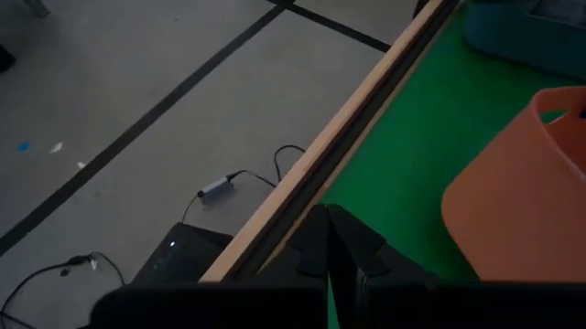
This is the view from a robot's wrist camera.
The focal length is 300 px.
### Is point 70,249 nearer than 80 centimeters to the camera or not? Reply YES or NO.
NO

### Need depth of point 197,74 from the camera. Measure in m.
About 1.578 meters from the camera.

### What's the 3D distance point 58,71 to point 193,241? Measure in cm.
Straight line: 160.7 centimeters.

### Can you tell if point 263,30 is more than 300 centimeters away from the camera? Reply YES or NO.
NO

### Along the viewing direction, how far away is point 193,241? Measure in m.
0.651 meters or so.

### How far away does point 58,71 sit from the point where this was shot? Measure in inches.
63.6 inches from the camera.

